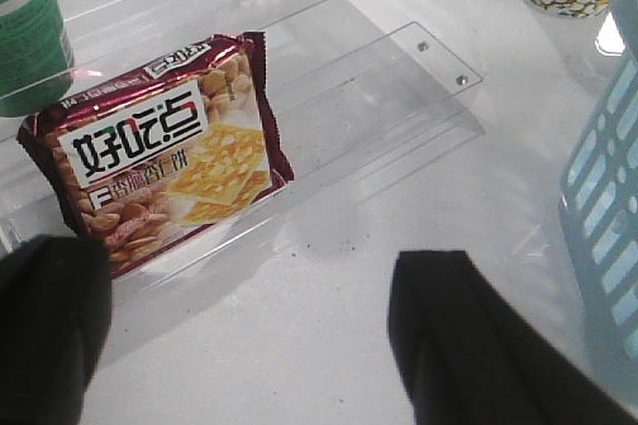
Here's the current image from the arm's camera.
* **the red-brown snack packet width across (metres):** 0.13
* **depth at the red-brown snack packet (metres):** 0.35
